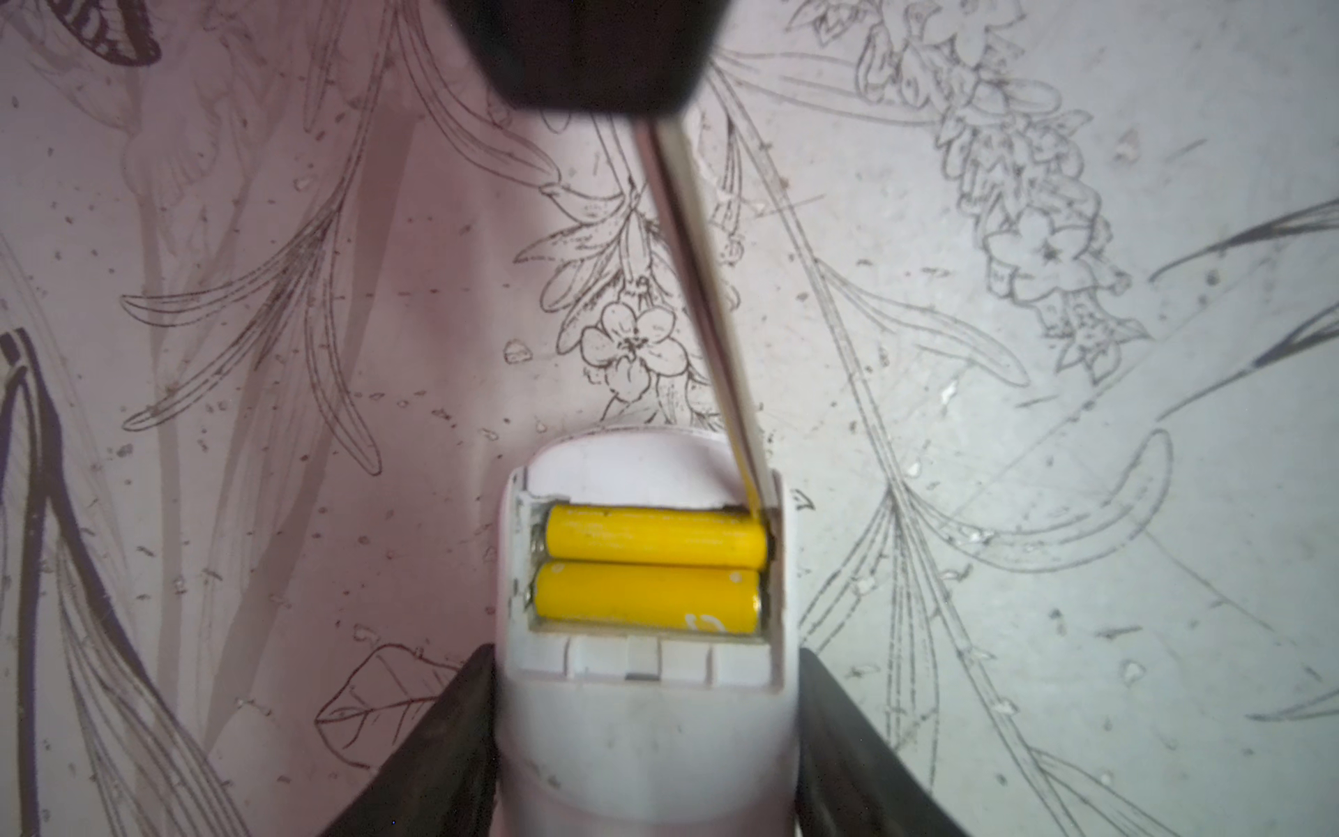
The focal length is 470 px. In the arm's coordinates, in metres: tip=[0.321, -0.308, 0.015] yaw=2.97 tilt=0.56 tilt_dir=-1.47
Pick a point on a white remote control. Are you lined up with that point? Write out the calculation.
White remote control: at (644, 731)
Going straight down, the gripper lands at: (639, 681)
Error right in the image ~ 0.004 m
Error up in the image ~ 0.001 m
Image right, in the arm's axes = (cos(yaw), sin(yaw)) = (cos(2.97), sin(2.97)) = (-0.985, 0.171)
Image up, in the arm's axes = (-sin(yaw), cos(yaw)) = (-0.171, -0.985)
Move = error right * image right + error up * image up = 0.004 * (-0.985, 0.171) + 0.001 * (-0.171, -0.985) = (-0.004, 0.000) m
Target = tip + move = (0.321, -0.308) + (-0.004, 0.000) = (0.317, -0.308) m
Distance to move = sqrt((-0.004)**2 + 0.000**2) = 0.004 m
Lined up (within 0.02 m)? 0.004 < 0.02, so yes
